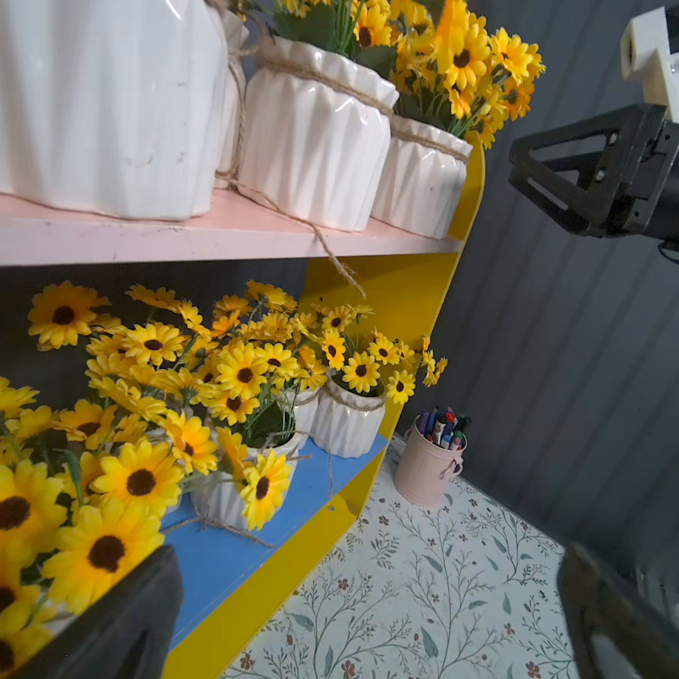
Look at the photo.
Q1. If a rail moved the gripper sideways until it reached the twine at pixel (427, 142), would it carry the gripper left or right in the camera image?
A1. right

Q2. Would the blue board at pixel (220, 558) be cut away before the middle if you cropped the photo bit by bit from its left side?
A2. yes

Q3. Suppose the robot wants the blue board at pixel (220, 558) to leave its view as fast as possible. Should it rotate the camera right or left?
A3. right

